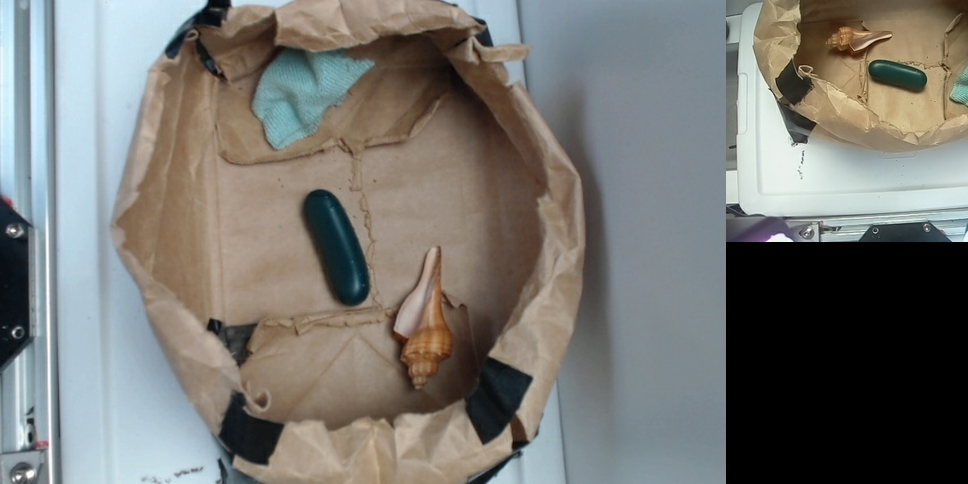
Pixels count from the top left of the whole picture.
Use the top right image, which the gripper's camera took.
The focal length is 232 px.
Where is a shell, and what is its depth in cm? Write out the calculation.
Pixel: (857, 40)
Edges: (857, 51), (860, 30)
Apparent size = √((860 - 857)² + (51 - 30)²) = 21 px
Actual size ≈ 2.7 cm
Depth = focal length · actual size / apparent size = 232 · 2.7 / 21 = 29.8 cm
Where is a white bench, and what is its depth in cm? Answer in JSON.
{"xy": [903, 174], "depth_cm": 28.8}
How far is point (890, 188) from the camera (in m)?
0.29
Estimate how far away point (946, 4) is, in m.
0.30
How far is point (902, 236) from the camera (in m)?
0.27
